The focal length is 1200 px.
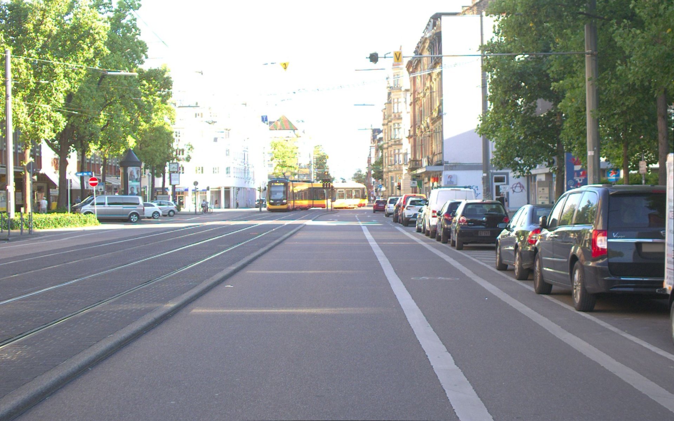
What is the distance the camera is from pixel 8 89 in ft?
241

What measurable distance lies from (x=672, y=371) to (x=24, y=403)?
5.81 metres

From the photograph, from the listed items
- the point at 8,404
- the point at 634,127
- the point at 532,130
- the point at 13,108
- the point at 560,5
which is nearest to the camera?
the point at 8,404

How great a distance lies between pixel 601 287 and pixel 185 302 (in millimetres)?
5585

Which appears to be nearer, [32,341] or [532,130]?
[32,341]

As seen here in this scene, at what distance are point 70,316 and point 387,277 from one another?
366 inches

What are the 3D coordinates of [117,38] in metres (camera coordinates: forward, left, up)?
(75.90, 13.71, 10.54)

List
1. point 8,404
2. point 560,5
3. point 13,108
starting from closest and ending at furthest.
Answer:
point 8,404
point 560,5
point 13,108

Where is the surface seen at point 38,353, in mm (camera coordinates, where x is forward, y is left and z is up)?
(11236, 2767, -1363)

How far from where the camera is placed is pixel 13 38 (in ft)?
248

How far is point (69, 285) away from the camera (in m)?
20.4

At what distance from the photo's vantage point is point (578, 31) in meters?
39.9

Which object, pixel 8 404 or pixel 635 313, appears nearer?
pixel 8 404

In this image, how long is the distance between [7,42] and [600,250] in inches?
2631

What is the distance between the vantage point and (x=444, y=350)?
12.3 metres

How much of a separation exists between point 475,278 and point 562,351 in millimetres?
10960

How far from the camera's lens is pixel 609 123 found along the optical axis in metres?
36.2

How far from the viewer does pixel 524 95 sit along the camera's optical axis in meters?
49.0

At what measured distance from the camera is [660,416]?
8.63 metres

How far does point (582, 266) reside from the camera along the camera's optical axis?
16852 mm

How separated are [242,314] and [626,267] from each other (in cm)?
500

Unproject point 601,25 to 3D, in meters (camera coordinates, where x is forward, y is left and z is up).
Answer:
(36.21, -8.03, 5.41)

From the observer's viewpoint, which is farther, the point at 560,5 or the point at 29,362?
the point at 560,5
